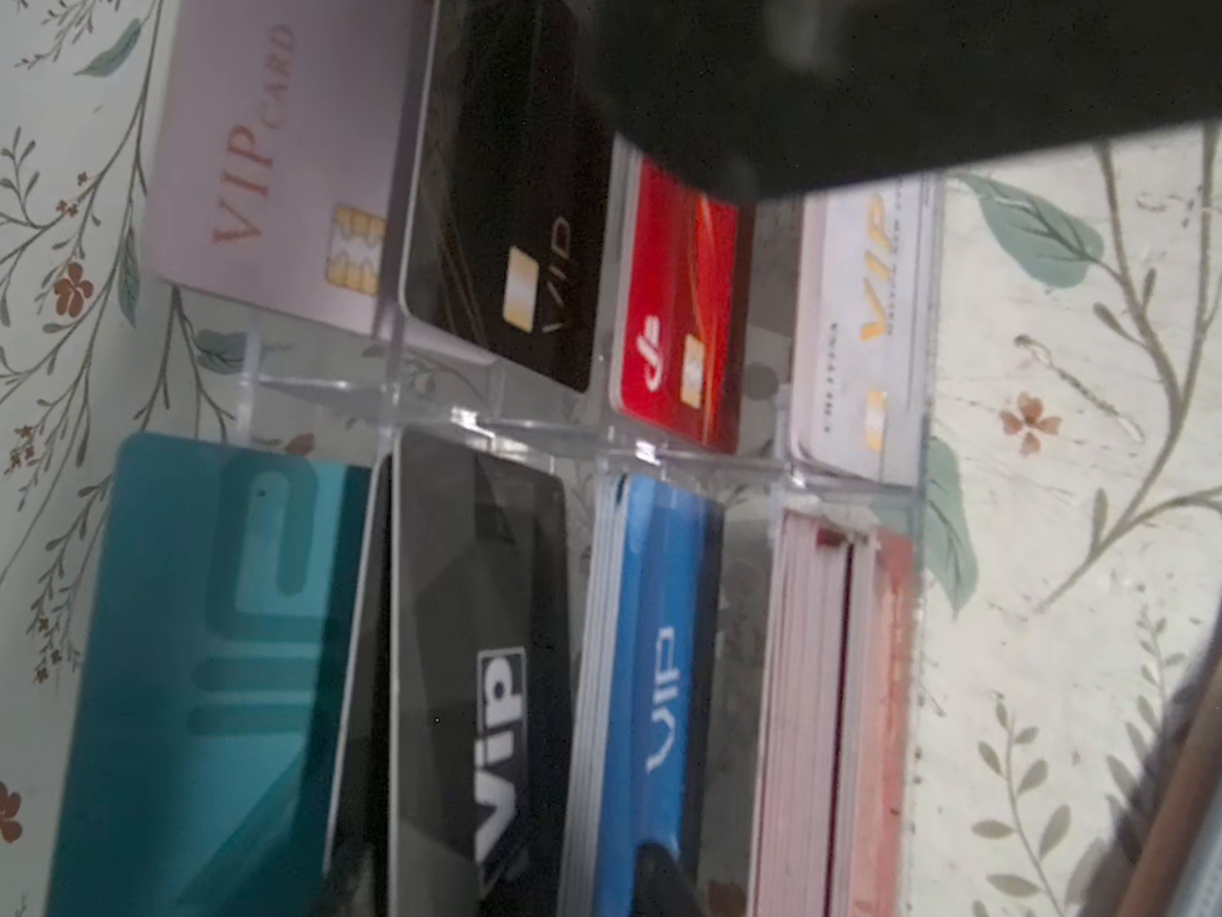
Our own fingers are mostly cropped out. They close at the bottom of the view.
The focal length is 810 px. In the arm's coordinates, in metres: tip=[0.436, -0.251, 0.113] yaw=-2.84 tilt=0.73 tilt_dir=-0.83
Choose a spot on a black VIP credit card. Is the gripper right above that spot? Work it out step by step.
Black VIP credit card: pixel (482, 696)
Spot straight below the gripper: (542, 844)
Offset right in the image ≈ -0.006 m
Offset up in the image ≈ 0.020 m
Image right, in the arm's axes = (cos(yaw), sin(yaw)) = (cos(-2.84), sin(-2.84)) = (-0.955, -0.297)
Image up, in the arm's axes = (-sin(yaw), cos(yaw)) = (0.297, -0.955)
Move = offset right · image right + offset up · image up = -0.006 · (-0.955, -0.297) + 0.020 · (0.297, -0.955) = (0.012, -0.017) m
Target = tip + move = (0.436, -0.251) + (0.012, -0.017) = (0.448, -0.268) m
Distance to move = √(0.012² + (-0.017)²) = 0.021 m
Lined up (within 0.02 m)? 0.021 ≥ 0.02, so no
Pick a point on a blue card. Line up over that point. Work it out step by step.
Blue card: pixel (233, 540)
Spot straight below the gripper: (542, 844)
Offset right in the image ≈ -0.035 m
Offset up in the image ≈ 0.039 m
Image right, in the arm's axes = (cos(yaw), sin(yaw)) = (cos(-2.84), sin(-2.84)) = (-0.955, -0.297)
Image up, in the arm's axes = (-sin(yaw), cos(yaw)) = (0.297, -0.955)
Move = offset right · image right + offset up · image up = -0.035 · (-0.955, -0.297) + 0.039 · (0.297, -0.955) = (0.045, -0.027) m
Target = tip + move = (0.436, -0.251) + (0.045, -0.027) = (0.481, -0.278) m
Distance to move = √(0.045² + (-0.027)²) = 0.052 m
Lined up before moving (within 0.02 m)? 0.052 ≥ 0.02, so no
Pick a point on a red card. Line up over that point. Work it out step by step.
Red card: pixel (690, 235)
Spot straight below the gripper: (542, 844)
Offset right in the image ≈ 0.023 m
Offset up in the image ≈ 0.088 m
Image right, in the arm's axes = (cos(yaw), sin(yaw)) = (cos(-2.84), sin(-2.84)) = (-0.955, -0.297)
Image up, in the arm's axes = (-sin(yaw), cos(yaw)) = (0.297, -0.955)
Move = offset right · image right + offset up · image up = 0.023 · (-0.955, -0.297) + 0.088 · (0.297, -0.955) = (0.004, -0.091) m
Target = tip + move = (0.436, -0.251) + (0.004, -0.091) = (0.440, -0.342) m
Distance to move = √(0.004² + (-0.091)²) = 0.091 m
Lined up before moving (within 0.02 m)? 0.091 ≥ 0.02, so no
